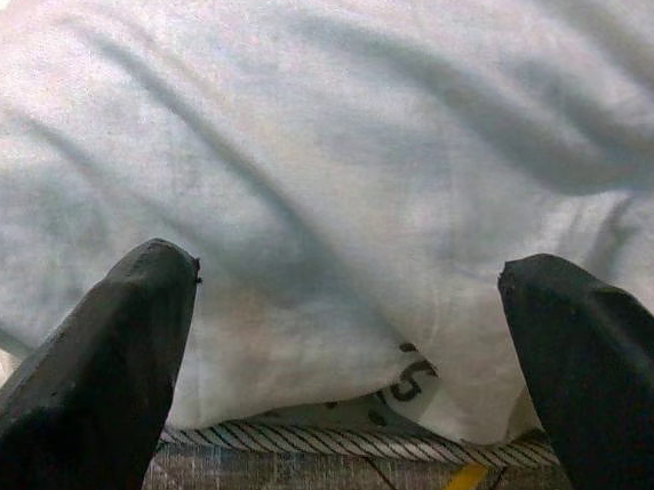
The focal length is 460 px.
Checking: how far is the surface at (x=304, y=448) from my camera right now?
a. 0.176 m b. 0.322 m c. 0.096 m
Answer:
a. 0.176 m
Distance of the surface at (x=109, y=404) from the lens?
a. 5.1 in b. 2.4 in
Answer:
b. 2.4 in
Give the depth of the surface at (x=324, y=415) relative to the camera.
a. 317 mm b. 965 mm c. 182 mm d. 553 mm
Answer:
c. 182 mm
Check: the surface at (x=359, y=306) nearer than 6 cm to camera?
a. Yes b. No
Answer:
b. No
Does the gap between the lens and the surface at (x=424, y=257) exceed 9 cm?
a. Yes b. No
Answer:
a. Yes
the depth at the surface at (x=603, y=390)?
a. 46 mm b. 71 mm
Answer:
b. 71 mm
